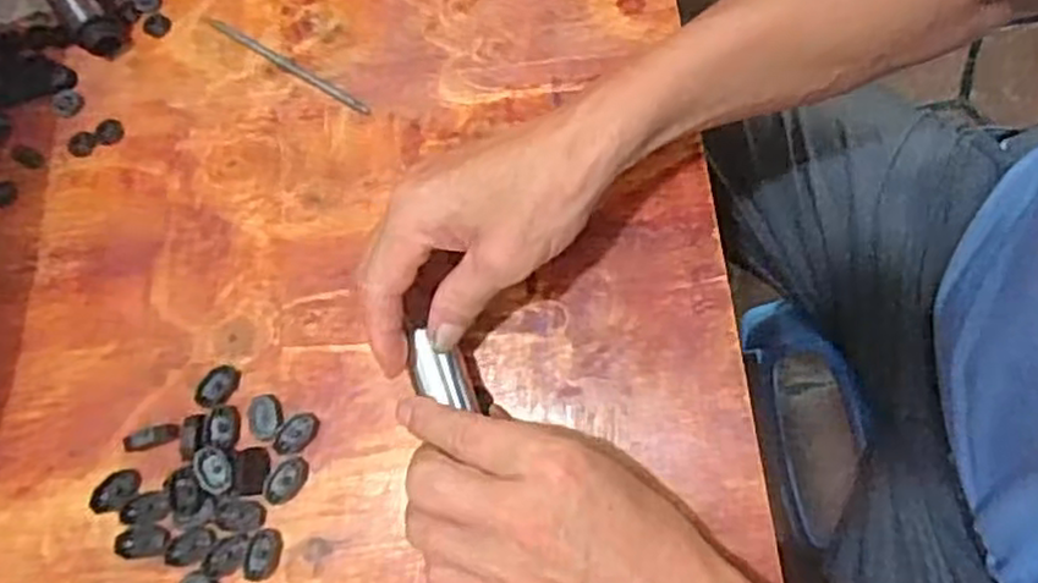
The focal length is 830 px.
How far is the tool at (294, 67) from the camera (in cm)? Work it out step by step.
Edges: (208, 20), (370, 113)
Real size across the line of sight ≈ 10.8 cm
Size in pixels = √((370 − 208)² + (113 − 20)²) = 187 px
Distance from the camera = focal length × real size / size in pixels = 830 × 10.8 / 187 = 47.9 cm
